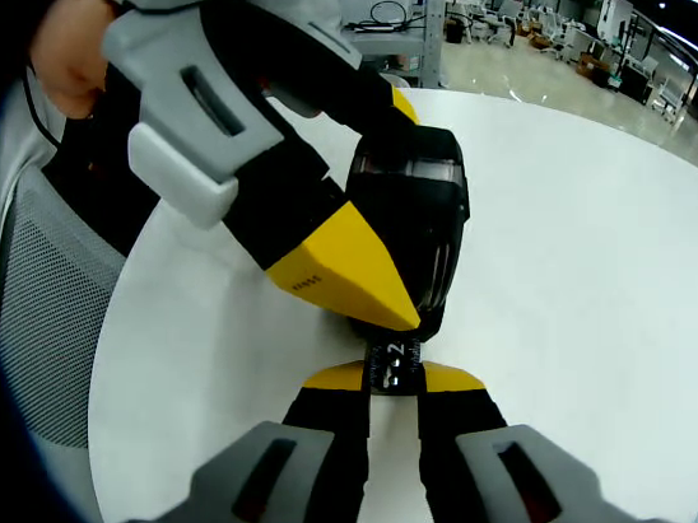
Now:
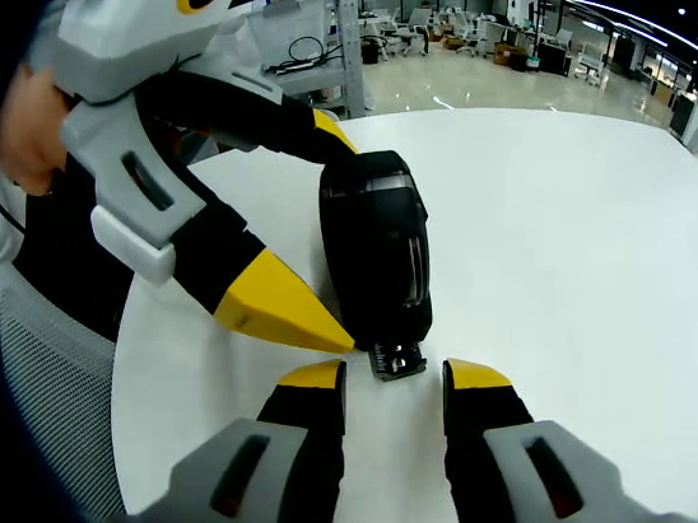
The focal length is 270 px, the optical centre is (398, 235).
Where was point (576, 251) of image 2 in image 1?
[614, 290]
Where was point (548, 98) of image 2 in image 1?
[621, 121]
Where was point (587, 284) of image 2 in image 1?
[614, 330]
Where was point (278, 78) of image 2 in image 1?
[355, 35]
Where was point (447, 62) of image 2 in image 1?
[530, 59]
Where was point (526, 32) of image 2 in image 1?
[613, 49]
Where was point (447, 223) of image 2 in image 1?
[490, 220]
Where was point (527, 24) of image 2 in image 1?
[616, 42]
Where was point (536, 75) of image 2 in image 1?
[615, 95]
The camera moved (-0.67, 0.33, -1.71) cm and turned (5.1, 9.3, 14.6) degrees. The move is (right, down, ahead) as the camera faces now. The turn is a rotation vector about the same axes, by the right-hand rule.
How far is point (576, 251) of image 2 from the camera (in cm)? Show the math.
Same point in image 1: (614, 290)
Lens distortion: too large to triangulate
Depth ≈ 18.9 cm
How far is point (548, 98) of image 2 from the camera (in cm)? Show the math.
Same point in image 1: (621, 121)
Lens distortion: too large to triangulate
Depth ≈ 264.5 cm
